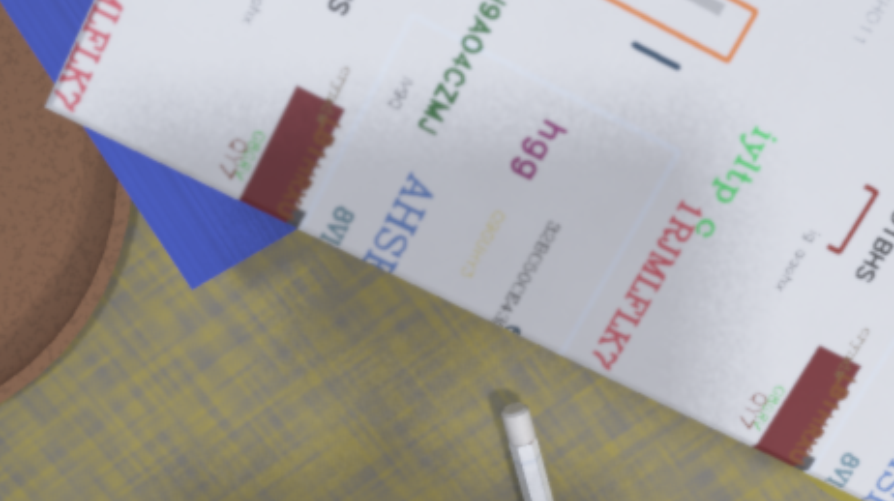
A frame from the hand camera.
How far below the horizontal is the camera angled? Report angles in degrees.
about 72°
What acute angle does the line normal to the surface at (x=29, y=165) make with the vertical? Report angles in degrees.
about 0°
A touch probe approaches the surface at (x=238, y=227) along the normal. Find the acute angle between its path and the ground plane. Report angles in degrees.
about 90°
